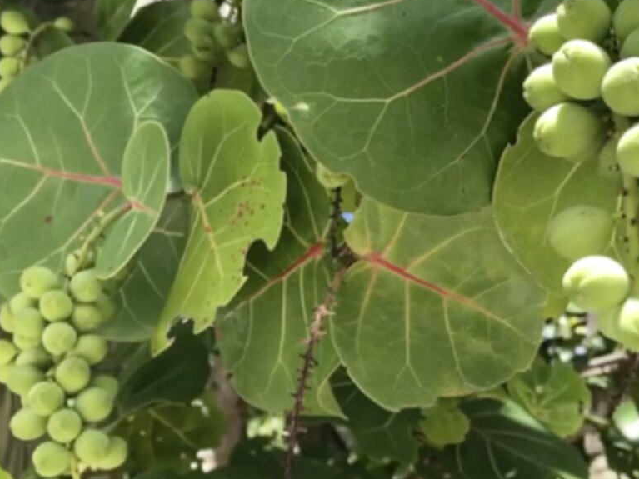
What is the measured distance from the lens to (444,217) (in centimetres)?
71

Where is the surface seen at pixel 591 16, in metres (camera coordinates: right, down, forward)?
(0.12, -0.10, 0.46)

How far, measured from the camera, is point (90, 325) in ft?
2.28

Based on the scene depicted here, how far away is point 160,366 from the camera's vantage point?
1035 mm

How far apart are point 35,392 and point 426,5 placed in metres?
0.33

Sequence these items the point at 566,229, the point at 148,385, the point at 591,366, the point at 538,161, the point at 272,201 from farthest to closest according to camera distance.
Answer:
the point at 591,366 → the point at 148,385 → the point at 272,201 → the point at 538,161 → the point at 566,229

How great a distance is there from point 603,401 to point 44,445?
111cm

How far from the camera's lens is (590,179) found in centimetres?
54

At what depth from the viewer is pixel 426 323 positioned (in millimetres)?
720

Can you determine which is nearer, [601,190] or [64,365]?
[601,190]

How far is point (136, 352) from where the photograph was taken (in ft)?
3.48

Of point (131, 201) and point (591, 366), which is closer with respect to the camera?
point (131, 201)

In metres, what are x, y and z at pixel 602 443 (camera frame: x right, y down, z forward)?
(0.43, 0.31, 1.60)

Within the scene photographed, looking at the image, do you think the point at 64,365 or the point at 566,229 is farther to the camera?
the point at 64,365

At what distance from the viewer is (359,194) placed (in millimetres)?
754

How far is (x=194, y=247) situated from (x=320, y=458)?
922 mm

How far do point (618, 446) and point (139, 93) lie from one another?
1.15 m

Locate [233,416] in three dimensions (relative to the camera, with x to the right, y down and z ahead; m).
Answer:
(-0.12, 0.26, 1.53)

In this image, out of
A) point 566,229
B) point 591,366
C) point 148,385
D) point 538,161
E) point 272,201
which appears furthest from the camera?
point 591,366

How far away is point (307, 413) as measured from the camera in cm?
87

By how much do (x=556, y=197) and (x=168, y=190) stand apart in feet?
1.03

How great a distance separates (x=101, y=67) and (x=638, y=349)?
502 mm

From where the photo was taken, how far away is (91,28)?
1318 mm
